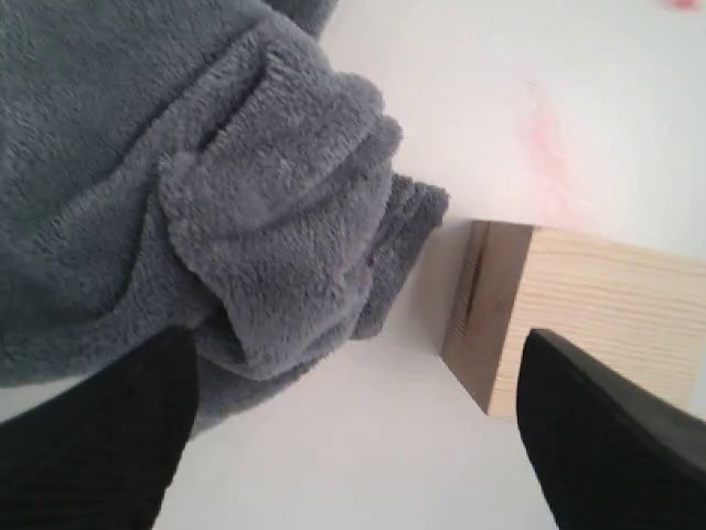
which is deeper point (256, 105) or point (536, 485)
point (256, 105)
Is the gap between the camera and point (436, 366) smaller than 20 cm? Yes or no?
no
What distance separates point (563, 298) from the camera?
roughly 21.1 cm
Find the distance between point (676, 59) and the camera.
roughly 28.9 cm
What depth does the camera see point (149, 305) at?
roughly 19.5 cm
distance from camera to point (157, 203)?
roughly 19.0 cm
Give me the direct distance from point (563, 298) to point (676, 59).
roughly 16.8 cm
